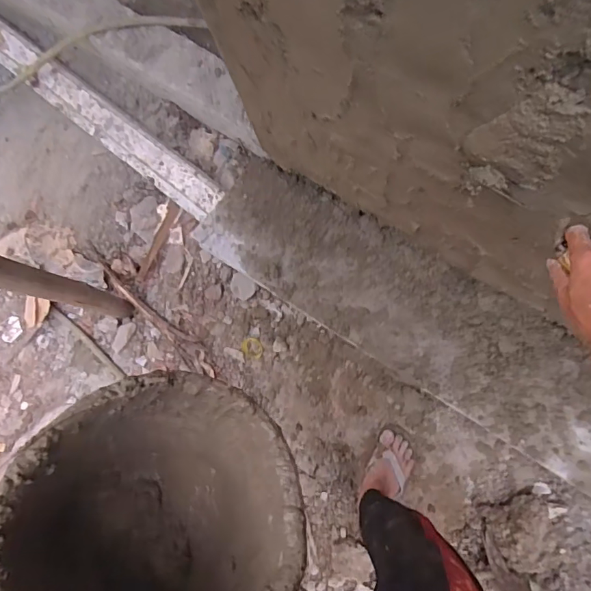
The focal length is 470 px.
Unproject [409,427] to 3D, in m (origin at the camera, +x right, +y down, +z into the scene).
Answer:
(0.298, 0.345, 1.227)

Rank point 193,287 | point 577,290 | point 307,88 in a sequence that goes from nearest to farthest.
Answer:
point 577,290
point 307,88
point 193,287

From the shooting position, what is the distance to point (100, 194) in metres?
1.402

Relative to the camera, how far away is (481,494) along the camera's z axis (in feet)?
3.994

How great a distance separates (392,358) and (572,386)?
0.424 m

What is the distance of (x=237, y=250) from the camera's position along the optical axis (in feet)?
3.983

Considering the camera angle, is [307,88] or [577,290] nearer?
[577,290]

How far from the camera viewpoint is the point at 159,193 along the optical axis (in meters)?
1.368

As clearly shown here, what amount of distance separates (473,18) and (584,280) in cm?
28.1

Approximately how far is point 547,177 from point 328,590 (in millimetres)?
1176

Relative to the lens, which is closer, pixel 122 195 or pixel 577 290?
pixel 577 290

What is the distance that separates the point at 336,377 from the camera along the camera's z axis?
1.260 m

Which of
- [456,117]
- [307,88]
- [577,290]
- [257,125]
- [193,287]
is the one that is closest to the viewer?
[577,290]

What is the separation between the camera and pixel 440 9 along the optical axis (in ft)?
1.383

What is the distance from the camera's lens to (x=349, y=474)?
125.8 cm

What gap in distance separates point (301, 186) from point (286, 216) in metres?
0.093

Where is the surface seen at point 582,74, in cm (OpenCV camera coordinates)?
(25.3, -19.5, 41.3)

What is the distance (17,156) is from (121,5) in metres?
0.571

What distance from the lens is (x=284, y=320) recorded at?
1302 mm

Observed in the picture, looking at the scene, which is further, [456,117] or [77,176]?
[77,176]

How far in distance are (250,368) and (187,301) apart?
261mm

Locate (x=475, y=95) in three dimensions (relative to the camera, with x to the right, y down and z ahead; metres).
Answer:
(0.195, -0.217, 0.508)

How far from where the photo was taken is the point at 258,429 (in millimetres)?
556
